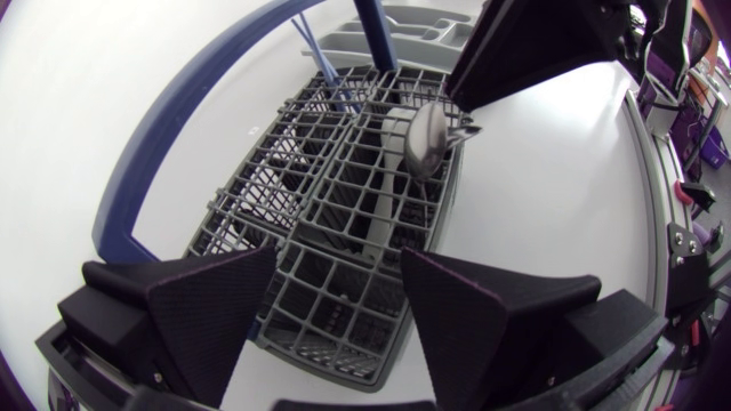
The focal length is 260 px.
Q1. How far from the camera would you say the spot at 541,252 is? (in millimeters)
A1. Estimated at 197 millimeters.

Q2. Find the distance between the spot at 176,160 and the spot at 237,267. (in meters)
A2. Around 0.514 meters, point to point.

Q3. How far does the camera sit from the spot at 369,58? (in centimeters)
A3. That's 37.5 centimeters.

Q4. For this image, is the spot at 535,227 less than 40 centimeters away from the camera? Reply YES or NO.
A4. YES

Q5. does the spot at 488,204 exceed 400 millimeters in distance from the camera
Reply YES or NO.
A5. NO

